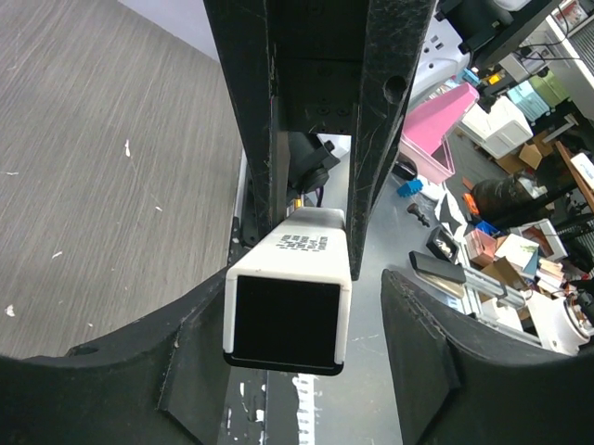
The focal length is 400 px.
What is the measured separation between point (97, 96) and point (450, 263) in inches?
26.05

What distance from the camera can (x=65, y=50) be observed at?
530 millimetres

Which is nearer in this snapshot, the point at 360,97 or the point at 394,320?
the point at 394,320

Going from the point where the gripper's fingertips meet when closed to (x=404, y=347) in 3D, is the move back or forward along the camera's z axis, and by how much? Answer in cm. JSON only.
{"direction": "back", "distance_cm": 4.2}

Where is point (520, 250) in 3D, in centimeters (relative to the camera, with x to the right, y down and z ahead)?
(138.1, 17.5, 239.9)

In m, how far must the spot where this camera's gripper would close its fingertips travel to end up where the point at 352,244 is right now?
0.026

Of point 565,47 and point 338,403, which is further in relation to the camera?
point 565,47

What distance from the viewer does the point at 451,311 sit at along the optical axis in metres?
0.096

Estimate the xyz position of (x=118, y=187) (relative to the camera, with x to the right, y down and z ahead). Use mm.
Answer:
(-206, -40, 473)

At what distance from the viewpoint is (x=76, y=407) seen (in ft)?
0.177

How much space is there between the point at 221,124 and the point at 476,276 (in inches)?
23.48

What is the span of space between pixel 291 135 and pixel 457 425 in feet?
1.496

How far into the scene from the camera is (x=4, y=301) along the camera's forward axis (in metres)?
0.352

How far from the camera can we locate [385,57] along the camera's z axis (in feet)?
0.449

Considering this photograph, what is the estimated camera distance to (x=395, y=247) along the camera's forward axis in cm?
74.7

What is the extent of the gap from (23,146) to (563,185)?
343.7 centimetres

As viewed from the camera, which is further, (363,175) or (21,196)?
(21,196)

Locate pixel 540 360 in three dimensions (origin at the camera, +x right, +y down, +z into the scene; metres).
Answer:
(0.030, 0.017, 0.048)

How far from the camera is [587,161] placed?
2520 millimetres

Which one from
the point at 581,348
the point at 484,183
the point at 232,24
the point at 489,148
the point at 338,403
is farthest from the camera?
the point at 489,148

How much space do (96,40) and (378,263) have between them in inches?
21.53

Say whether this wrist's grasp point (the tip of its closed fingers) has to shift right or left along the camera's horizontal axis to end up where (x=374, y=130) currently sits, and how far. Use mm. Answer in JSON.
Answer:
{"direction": "right", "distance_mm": 25}

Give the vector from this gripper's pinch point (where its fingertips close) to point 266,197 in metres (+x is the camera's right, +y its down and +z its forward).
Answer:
(-0.016, -0.029, 0.015)

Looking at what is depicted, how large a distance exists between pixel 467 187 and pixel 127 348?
364.2 centimetres

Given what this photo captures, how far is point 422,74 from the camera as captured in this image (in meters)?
0.448

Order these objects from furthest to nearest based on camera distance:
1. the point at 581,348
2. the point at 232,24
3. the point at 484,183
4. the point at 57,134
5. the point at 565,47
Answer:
1. the point at 484,183
2. the point at 581,348
3. the point at 565,47
4. the point at 57,134
5. the point at 232,24

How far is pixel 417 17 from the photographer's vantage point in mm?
128
